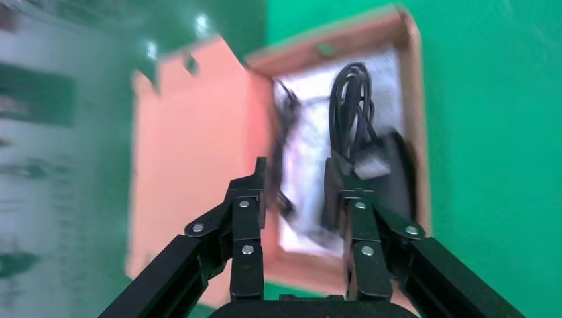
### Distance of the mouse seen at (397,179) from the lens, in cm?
23.5

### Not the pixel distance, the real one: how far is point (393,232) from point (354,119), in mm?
165

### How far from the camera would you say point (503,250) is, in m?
0.225

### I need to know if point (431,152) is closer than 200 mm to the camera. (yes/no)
no

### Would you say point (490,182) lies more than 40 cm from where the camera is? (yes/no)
no

